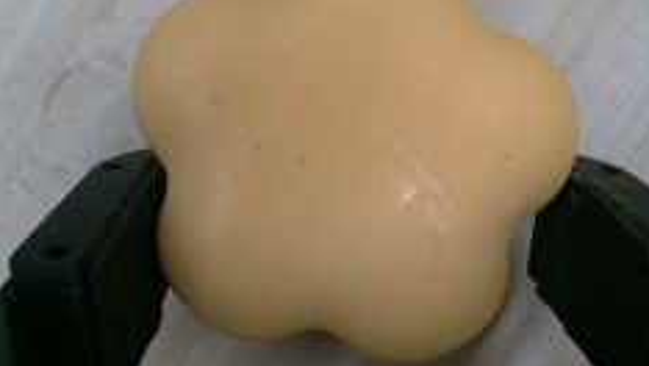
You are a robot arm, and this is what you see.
[INFO] depth of the surface at (345, 273): 7.5 centimeters.
[INFO] depth of the surface at (145, 201): 8.2 centimeters.
[INFO] depth of the surface at (51, 284): 6.6 centimeters.
